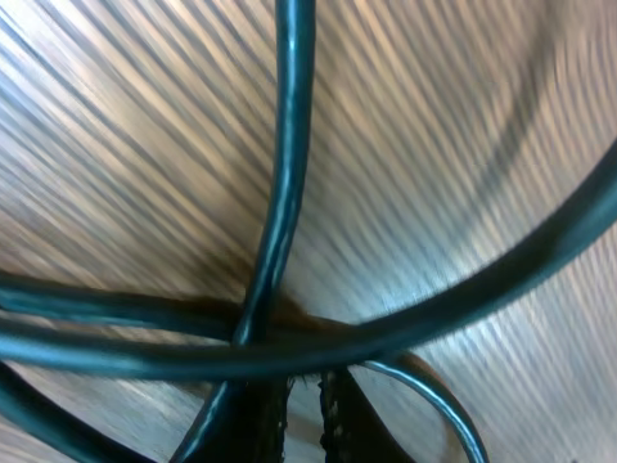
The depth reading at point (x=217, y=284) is 0.08 m.
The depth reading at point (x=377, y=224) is 0.08 m.
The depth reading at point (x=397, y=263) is 0.09 m.
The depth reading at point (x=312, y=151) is 0.07 m.
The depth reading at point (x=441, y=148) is 0.08 m.
